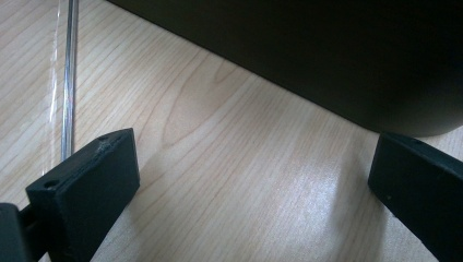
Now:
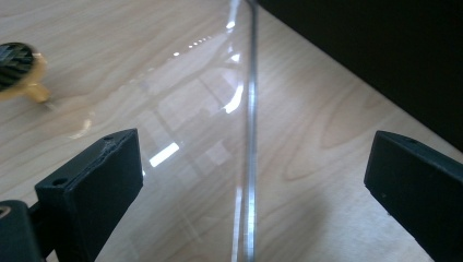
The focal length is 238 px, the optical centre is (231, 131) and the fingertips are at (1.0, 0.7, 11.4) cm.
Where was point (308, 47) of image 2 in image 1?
[144, 27]
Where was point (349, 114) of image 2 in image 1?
[197, 94]
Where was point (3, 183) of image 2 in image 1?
out of view
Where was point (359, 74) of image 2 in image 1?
[206, 47]
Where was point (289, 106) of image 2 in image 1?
[129, 95]
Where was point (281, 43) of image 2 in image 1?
[109, 29]
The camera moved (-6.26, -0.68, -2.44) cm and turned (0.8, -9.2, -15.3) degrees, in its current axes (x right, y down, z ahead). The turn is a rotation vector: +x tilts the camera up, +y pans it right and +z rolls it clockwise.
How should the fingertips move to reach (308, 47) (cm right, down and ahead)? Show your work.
In image 1: (144, 27)
Lens distortion: small
With the camera's turn undone = (144, 27) rotated by (-0.8, 9.2, 15.3) degrees = (214, 21)
Shift in x = 214 − 308 = -94 px
Pixels from centre = 214 − 231 = -17 px
Depth = (focal length × move right − pixels from centre × move ahead) ÷ shift = (238 × (-6.26) − (-17) × (-2.44)) ÷ (-94) = (-1489.88 − 41.48) ÷ (-94) = -1531.36 ÷ (-94) = 16.3 cm
Right of the camera = (x − centre x) × depth ÷ focal length = (308 − 231) × 16.3 ÷ 238 = 5.3 cm
Down from the camera = (y − centre y) × depth ÷ focal length = (47 − 131) × 16.3 ÷ 238 = -5.8 cm
Offset = (right, down, depth) − fingertips = (5.3, -5.8, 16.3) − (1.0, 0.7, 11.4) = (4.3, -6.5, 4.9) cm
If I closed now, would that point be between the fingertips? no
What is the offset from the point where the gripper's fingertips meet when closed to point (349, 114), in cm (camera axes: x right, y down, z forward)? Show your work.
In image 1: (197, 94)
Lens distortion: small
With the camera's turn undone = (197, 94) rotated by (-0.8, 9.2, 15.3) degrees = (245, 95)
Shift in x = 245 − 349 = -104 px
Pixels from centre = 245 − 231 = 14 px
Depth = (focal length × move right − pixels from centre × move ahead) ÷ shift = (238 × (-6.26) − 14 × (-2.44)) ÷ (-104) = (-1489.88 − (-34.16)) ÷ (-104) = -1455.72 ÷ (-104) = 14.0 cm
Right of the camera = (x − centre x) × depth ÷ focal length = (349 − 231) × 14.0 ÷ 238 = 6.9 cm
Down from the camera = (y − centre y) × depth ÷ focal length = (114 − 131) × 14.0 ÷ 238 = -1.0 cm
Offset = (right, down, depth) − fingertips = (6.9, -1.0, 14.0) − (1.0, 0.7, 11.4) = (5.9, -1.7, 2.6) cm
If I closed now, would that point be between the fingertips? no
